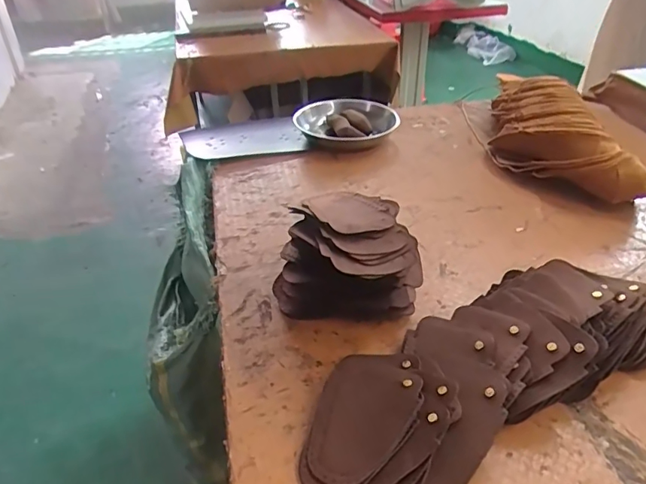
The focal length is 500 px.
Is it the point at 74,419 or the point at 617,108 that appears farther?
the point at 74,419

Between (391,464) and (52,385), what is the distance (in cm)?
129.6

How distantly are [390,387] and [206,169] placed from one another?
0.575 metres

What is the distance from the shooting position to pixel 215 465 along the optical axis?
852 millimetres

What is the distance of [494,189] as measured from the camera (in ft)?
2.645

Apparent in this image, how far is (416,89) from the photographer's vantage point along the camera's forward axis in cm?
219.2

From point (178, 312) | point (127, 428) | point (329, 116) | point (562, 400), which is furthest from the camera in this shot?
point (127, 428)

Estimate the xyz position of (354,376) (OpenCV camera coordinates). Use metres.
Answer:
(0.032, 0.136, 0.500)

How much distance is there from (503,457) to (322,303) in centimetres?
23.2

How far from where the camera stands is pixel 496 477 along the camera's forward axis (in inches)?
16.57

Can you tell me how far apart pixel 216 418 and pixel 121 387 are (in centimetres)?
73.7

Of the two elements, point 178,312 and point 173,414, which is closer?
point 173,414

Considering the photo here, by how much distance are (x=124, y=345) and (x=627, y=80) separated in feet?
4.892

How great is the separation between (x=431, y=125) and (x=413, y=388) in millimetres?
699

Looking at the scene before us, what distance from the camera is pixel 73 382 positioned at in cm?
140.6

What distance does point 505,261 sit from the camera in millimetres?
665

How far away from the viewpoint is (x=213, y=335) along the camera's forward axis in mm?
676

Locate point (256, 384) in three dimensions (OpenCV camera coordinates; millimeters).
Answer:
(-68, 145, 507)

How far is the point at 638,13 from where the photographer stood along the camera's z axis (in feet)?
4.495

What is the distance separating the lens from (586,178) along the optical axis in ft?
2.503

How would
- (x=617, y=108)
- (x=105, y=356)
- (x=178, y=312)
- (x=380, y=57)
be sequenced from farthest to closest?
(x=380, y=57)
(x=105, y=356)
(x=617, y=108)
(x=178, y=312)

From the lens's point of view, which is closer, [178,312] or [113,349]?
[178,312]

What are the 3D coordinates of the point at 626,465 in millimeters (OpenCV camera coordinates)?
(263, 193, 429)
